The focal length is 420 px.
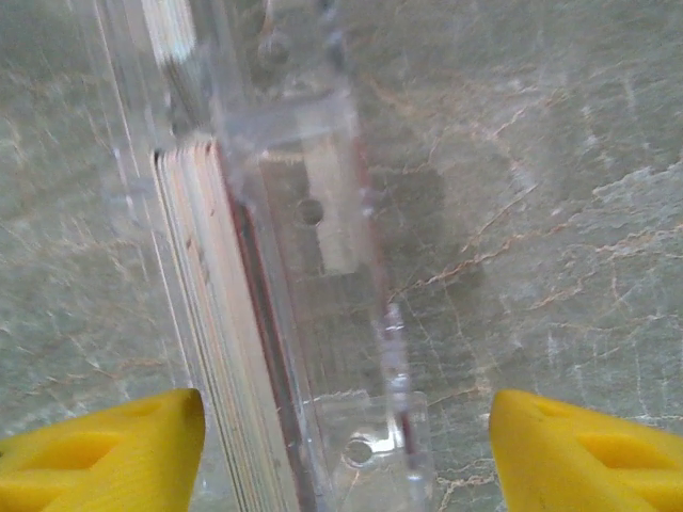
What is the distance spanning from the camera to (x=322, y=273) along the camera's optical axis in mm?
167

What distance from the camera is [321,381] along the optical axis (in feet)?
0.57

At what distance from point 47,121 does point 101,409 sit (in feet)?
0.43

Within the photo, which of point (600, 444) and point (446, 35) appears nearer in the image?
point (600, 444)

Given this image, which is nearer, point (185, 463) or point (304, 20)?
point (185, 463)

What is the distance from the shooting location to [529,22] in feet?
0.48

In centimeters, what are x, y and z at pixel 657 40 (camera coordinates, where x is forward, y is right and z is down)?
(14.1, 10.7, -7.3)

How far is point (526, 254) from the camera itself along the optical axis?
0.16m

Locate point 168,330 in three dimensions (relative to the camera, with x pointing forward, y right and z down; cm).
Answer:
(18.2, -7.8, 3.4)

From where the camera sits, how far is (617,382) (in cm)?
16.0

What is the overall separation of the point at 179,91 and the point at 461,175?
0.12m

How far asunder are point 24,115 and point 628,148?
0.24m

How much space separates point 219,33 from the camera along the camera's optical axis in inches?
6.32

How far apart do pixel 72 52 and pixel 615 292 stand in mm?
235

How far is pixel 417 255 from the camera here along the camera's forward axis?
163 mm

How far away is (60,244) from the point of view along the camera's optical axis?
0.18 metres

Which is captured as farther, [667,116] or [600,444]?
[667,116]

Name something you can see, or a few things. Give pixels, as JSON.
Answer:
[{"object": "clear stand", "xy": [320, 212]}]
